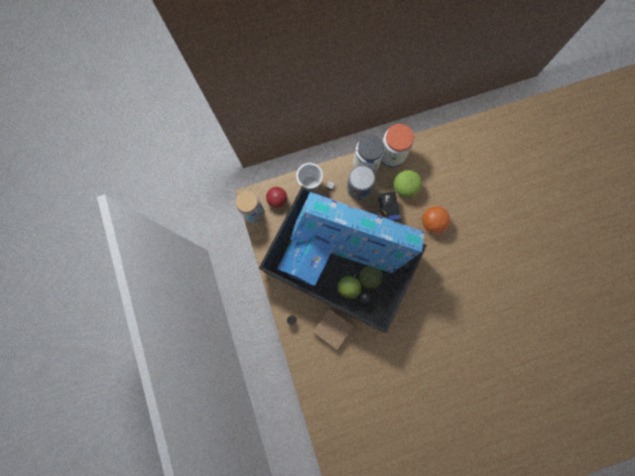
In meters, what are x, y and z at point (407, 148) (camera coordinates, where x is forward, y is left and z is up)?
(1.151, -0.250, 0.250)

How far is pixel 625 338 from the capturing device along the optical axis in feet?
3.894

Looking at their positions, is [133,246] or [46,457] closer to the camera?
[133,246]

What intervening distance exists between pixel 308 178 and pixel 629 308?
1.016 m

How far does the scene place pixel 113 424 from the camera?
184.6 centimetres

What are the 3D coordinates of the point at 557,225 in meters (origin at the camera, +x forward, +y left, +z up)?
(1.247, -0.723, 0.037)

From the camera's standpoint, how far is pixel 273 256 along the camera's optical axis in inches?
47.21

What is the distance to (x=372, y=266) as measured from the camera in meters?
1.171

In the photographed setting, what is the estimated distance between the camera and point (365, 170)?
1.169 metres

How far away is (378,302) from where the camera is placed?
1.208 metres

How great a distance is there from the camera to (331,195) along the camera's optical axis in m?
1.270

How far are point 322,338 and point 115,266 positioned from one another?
1.885 feet

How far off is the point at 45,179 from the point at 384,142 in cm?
177.4

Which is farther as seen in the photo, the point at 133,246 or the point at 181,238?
the point at 181,238

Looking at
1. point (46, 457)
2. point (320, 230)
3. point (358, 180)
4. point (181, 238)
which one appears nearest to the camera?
point (320, 230)

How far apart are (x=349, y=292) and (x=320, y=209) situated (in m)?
0.284

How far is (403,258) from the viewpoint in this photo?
1.075 metres
